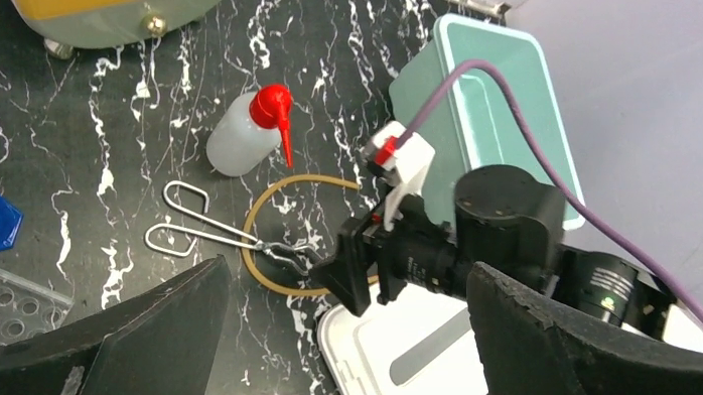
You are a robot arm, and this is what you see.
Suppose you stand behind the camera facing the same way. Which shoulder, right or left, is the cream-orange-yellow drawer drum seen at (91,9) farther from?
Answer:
right
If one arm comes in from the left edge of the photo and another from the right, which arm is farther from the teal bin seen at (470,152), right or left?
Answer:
left
